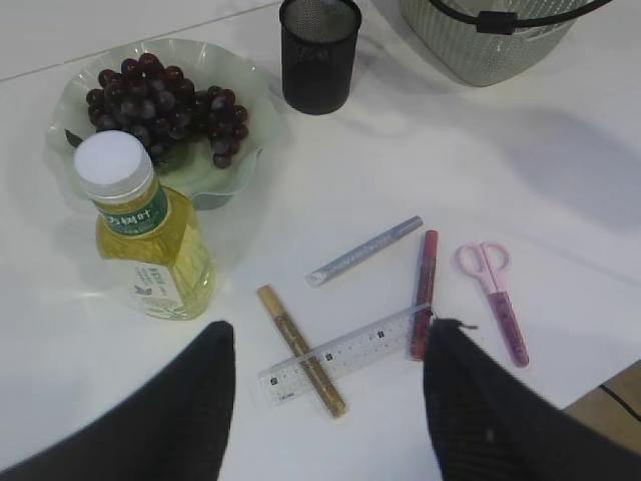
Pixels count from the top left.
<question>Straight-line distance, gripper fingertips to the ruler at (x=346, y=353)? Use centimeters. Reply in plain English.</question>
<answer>I estimate 32.7 cm.</answer>
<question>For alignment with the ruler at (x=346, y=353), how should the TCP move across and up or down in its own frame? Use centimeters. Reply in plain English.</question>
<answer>Shift 1.8 cm to the right and 19.1 cm down.</answer>
